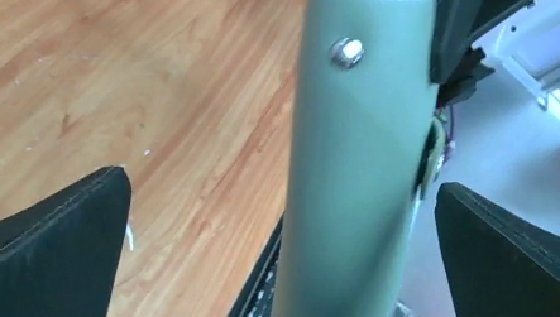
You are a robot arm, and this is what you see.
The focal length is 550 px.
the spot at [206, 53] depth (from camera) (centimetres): 55.5
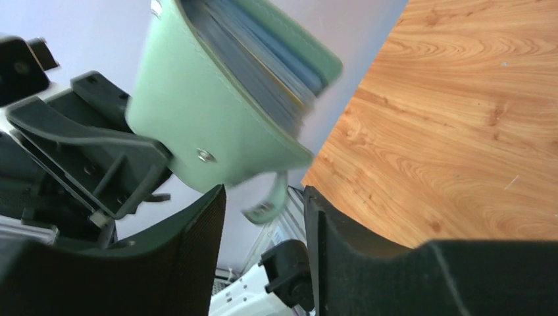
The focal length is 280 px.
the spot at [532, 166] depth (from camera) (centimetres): 32.1
